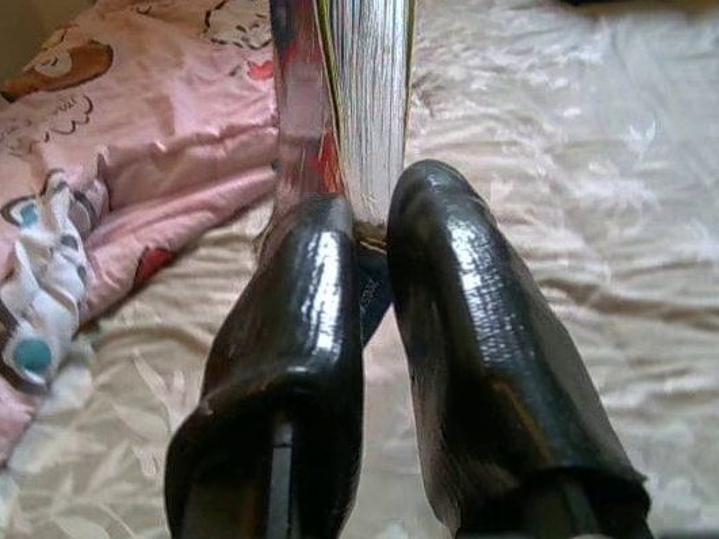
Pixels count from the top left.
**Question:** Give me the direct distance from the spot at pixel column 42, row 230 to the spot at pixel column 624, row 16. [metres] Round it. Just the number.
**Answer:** 0.82

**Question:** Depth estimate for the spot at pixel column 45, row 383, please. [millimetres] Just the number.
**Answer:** 380

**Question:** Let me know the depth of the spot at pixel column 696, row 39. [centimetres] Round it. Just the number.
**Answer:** 71

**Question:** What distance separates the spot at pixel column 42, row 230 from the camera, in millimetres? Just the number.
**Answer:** 430

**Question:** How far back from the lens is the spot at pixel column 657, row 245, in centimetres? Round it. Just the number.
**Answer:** 45

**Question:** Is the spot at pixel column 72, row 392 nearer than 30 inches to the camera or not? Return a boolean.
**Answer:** true

